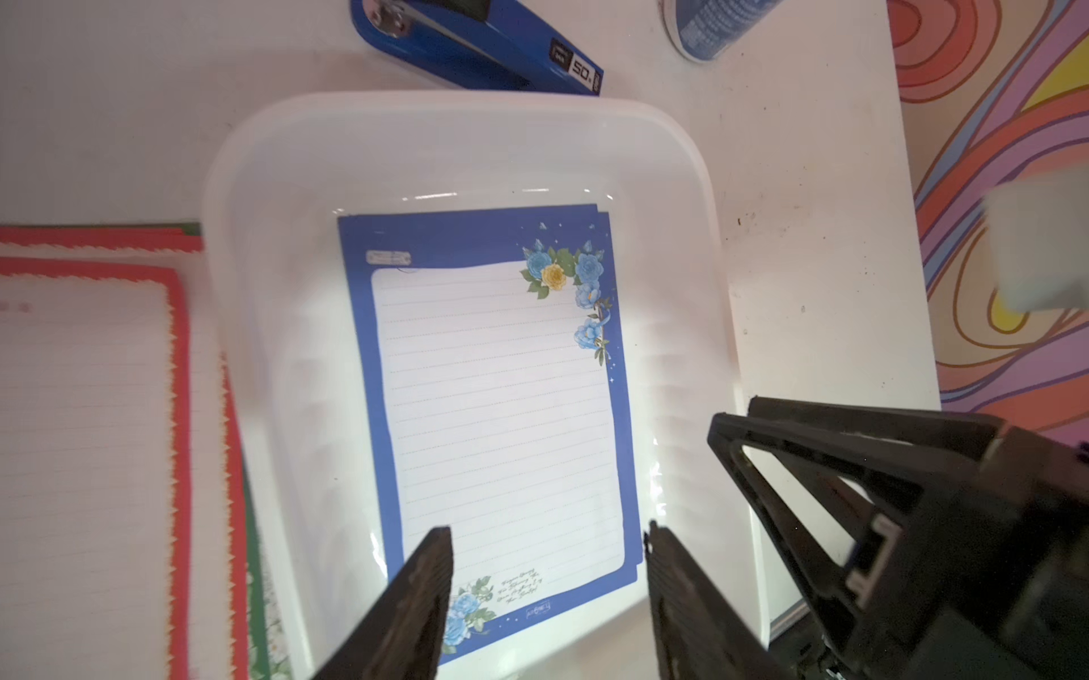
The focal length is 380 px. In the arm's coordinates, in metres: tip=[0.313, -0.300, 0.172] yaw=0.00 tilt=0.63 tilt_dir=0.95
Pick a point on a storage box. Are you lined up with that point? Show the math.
Storage box: pixel (448, 112)
Where the gripper would land if lowered straight down: (450, 428)
Offset right in the picture ≈ -0.012 m
Offset up in the picture ≈ 0.147 m
Picture right, in the arm's axes = (cos(yaw), sin(yaw)) = (cos(0.00), sin(0.00)) = (1.000, 0.000)
Picture up, in the arm's axes = (-sin(yaw), cos(yaw)) = (0.000, 1.000)
Move = offset right * picture right + offset up * picture up = -0.012 * (1.000, 0.000) + 0.147 * (0.000, 1.000) = (-0.012, 0.147) m
Target = tip + move = (0.313, -0.300) + (-0.012, 0.147) = (0.301, -0.153) m
Distance to move = sqrt((-0.012)^2 + 0.147^2) = 0.147 m
Lined up (within 0.02 m)? 0.147 >= 0.02, so no
